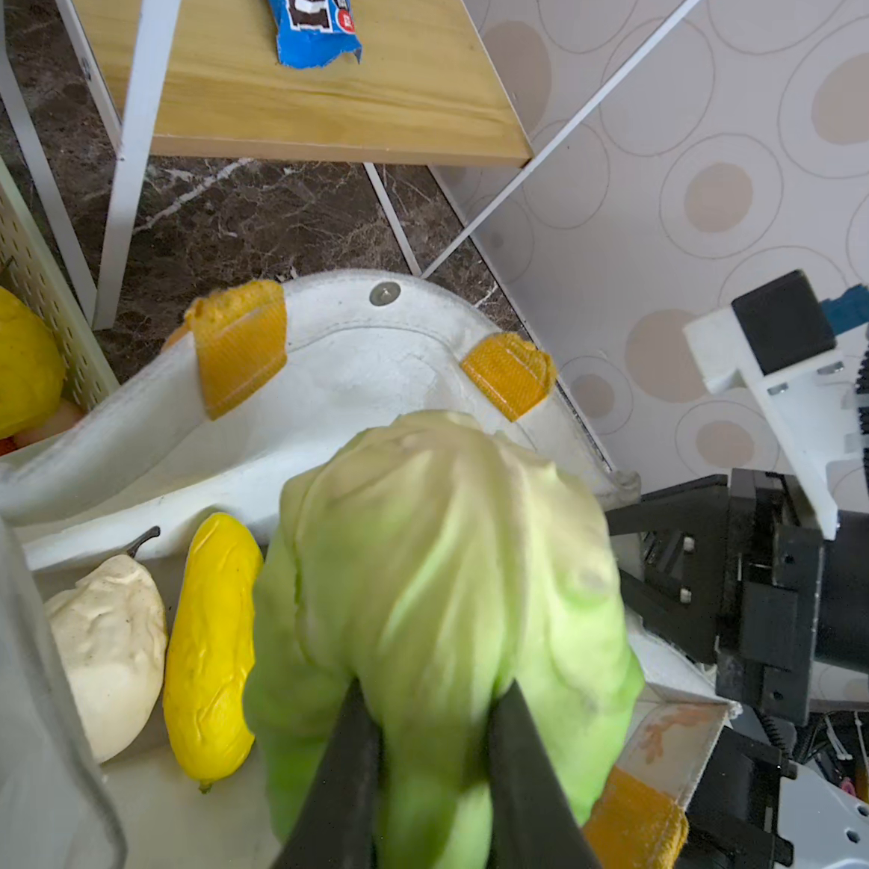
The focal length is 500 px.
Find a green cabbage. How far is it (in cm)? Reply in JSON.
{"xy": [438, 586], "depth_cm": 7.9}
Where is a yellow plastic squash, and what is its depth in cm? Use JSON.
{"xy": [209, 646], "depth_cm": 25.1}
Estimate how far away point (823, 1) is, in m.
0.380
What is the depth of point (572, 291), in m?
0.608
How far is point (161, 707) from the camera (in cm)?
25.3
